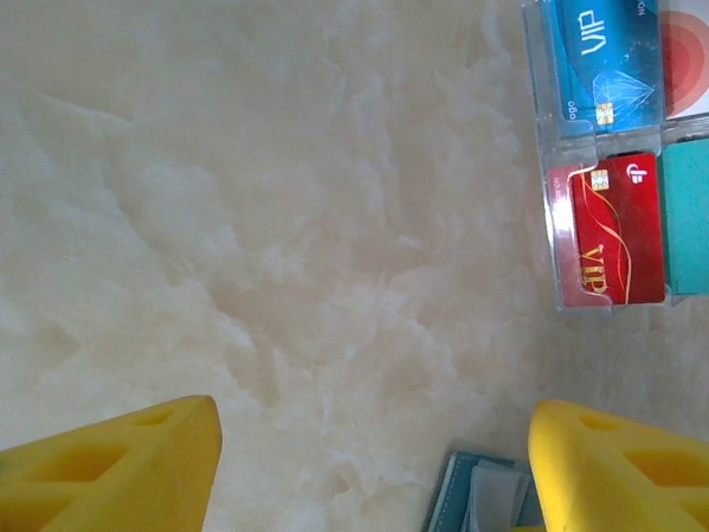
Q1. Do we move right or left to line up with the thin credit card at <617, 197>? Use a full sentence.
A1. The thin credit card at <617, 197> is positioned to the gripper's right.

Q2. How far does the hand have to reach forward to get level with the thin credit card at <617, 197>? Roughly is fine. Use a full sentence.
A2. The thin credit card at <617, 197> lies ahead of the gripper tips, along the gripper axis, by 173 millimeters.

Q3. How far do I need to slide sideways to line up with the blue credit card at <600, 7>? Roughly is fine. Use a full sentence.
A3. Lining my fingers up with the blue credit card at <600, 7> takes a sideways move of 116 millimeters right.

Q4. What advance is still needed to bring the fingertips level with the blue credit card at <600, 7>? Roughly is fine. Use a full sentence.
A4. The forward offset of the blue credit card at <600, 7> from the gripper's fingertips along the approach axis is 199 millimeters.

Q5. To point directly at the blue credit card at <600, 7>, which way does the arm need to shift in the wrist camera view, upward or downward? Use a full sentence.
A5. To aim directly at the blue credit card at <600, 7>, the end effector must shift, in its own camera frame, up.

